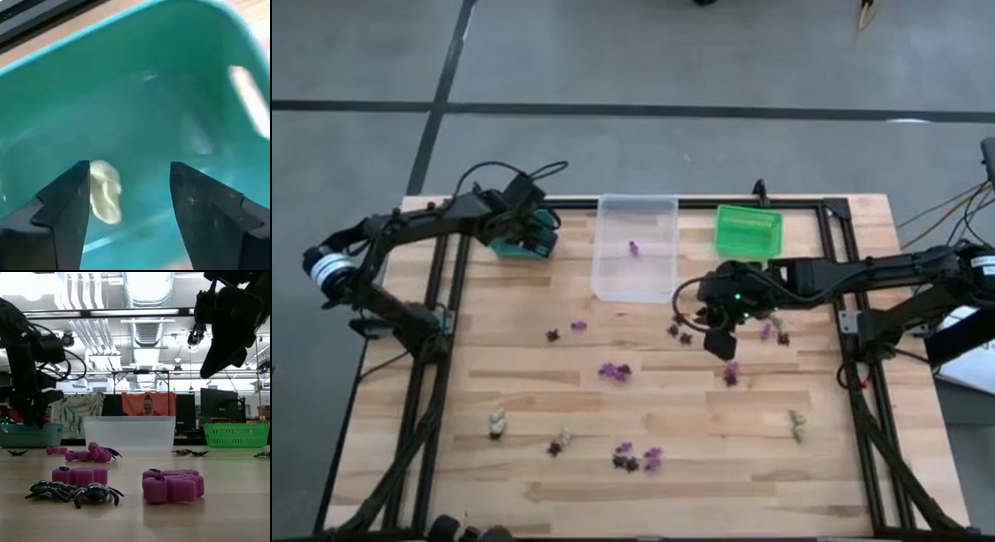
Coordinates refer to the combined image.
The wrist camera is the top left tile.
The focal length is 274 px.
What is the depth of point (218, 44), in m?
0.116
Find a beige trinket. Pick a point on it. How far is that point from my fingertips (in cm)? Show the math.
Where the fingertips would meet: pixel (131, 173), depth ≈ 11.0 cm
Beige trinket: pixel (103, 192), depth ≈ 15.5 cm
Ahead = object depth − fingertip depth = 15.5 − 11.0 = 4.5 cm
Right of the fingertips ≈ -1.1 cm
Down from the fingertips ≈ 1.9 cm
Distance = √(ahead² + right² + down²) = √(4.5² + (-1.1)² + 1.9²) = 5.0 cm
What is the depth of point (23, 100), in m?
0.140
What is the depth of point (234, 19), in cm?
9.8
